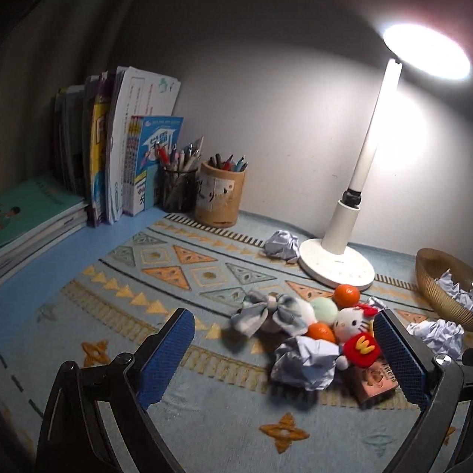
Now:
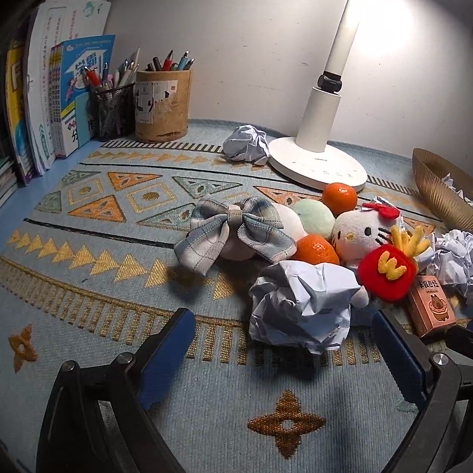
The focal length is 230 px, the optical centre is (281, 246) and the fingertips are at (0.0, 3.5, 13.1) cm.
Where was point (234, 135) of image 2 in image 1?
[274, 237]
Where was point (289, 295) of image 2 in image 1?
[298, 353]
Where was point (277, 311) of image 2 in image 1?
[290, 362]
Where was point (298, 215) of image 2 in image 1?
[312, 308]
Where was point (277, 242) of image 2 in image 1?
[296, 325]
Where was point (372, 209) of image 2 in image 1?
[360, 308]
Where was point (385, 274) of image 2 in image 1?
[360, 350]
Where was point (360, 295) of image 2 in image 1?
[341, 360]
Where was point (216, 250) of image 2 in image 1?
[258, 324]
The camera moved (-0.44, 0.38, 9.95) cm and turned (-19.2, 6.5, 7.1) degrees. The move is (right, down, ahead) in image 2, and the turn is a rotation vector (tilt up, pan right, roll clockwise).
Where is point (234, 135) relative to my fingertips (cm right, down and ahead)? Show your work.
Match in image 1: (274, 237)
Lens distortion: too large to triangulate
Depth ≈ 27.4 cm
Right of the camera ≈ -6.3 cm
Down from the camera ≈ -14.6 cm
Offset = (right, down, depth) - fingertips = (-6.3, -14.6, 27.4) - (0.0, 3.5, 13.1) = (-6.3, -18.1, 14.3) cm
Would closing now pinch that exact spot? no
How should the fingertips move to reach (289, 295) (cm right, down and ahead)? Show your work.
Match in image 1: (298, 353)
Lens distortion: too large to triangulate
Depth ≈ 10.7 cm
Right of the camera = (x - centre x) * depth / focal length = (289 - 281) * 10.7 / 230 = 0.4 cm
Down from the camera = (y - centre y) * depth / focal length = (295 - 246) * 10.7 / 230 = 2.3 cm
Offset = (right, down, depth) - fingertips = (0.4, 2.3, 10.7) - (0.0, 3.5, 13.1) = (0.4, -1.2, -2.4) cm
Would closing now pinch that exact spot? maybe
